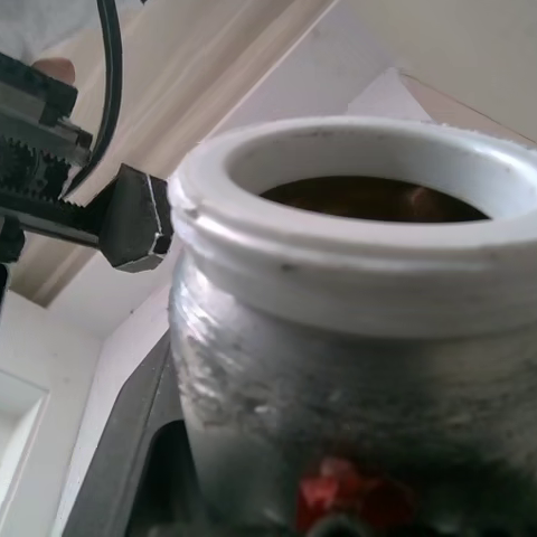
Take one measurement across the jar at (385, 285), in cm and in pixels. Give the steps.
Real span: about 4.7 cm
Edge pixels: (383, 476), (388, 120)
Apparent span = sqrt((388 - 383)^2 + (476 - 120)^2) = 356 px
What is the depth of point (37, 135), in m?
0.14
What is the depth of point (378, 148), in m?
0.06
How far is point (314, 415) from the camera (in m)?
0.05
